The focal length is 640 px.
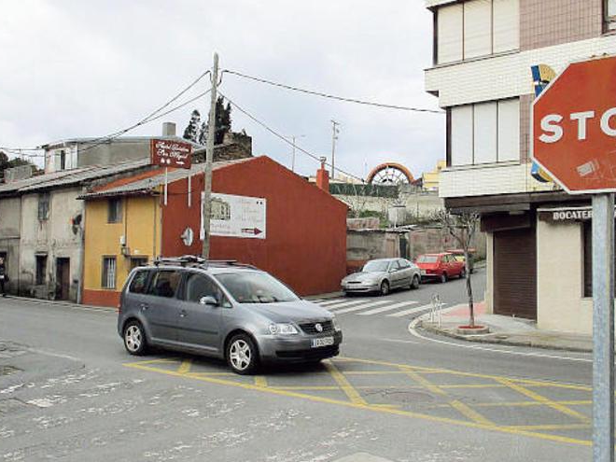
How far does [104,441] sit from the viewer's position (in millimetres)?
6432

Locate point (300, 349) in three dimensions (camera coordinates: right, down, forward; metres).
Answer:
(-0.12, 1.76, 9.45)

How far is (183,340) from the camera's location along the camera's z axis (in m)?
10.7

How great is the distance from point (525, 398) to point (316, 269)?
23633mm

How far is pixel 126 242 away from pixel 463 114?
47.7 feet

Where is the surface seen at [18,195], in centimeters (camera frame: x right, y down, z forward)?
(-1438, -176, 3196)

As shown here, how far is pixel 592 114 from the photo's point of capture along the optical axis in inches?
105

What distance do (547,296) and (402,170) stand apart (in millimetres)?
54318

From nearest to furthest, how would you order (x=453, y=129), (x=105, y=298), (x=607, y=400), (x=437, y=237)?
1. (x=607, y=400)
2. (x=453, y=129)
3. (x=105, y=298)
4. (x=437, y=237)

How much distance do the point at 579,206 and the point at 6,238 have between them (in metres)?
27.8

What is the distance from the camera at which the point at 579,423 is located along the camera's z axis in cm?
690

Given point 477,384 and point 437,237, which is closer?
point 477,384

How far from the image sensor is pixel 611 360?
8.08 feet

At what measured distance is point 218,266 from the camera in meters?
11.4

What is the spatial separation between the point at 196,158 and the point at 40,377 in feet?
75.5

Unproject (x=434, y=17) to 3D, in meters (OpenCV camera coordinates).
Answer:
(3.71, -6.27, 18.59)

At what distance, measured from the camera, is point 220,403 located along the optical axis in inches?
311

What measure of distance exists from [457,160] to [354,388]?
35.5 feet

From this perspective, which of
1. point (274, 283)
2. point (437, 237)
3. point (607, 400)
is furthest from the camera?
point (437, 237)

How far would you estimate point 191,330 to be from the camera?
415 inches

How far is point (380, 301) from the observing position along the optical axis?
2553 centimetres

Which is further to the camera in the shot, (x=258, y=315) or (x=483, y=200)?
(x=483, y=200)

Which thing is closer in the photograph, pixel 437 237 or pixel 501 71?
pixel 501 71
